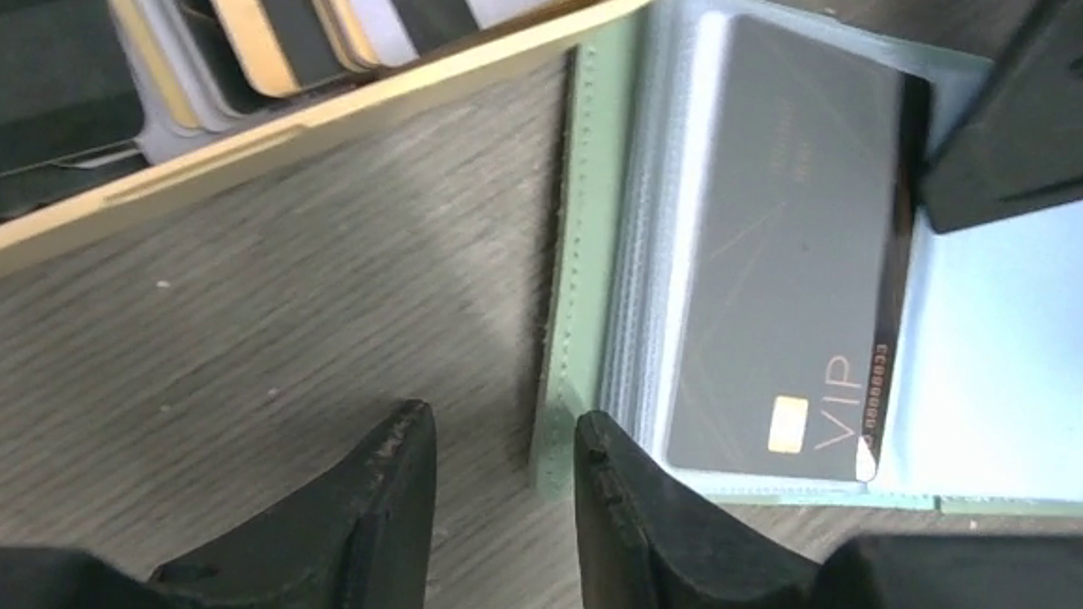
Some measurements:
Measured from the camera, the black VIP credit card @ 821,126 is 6 inches away.
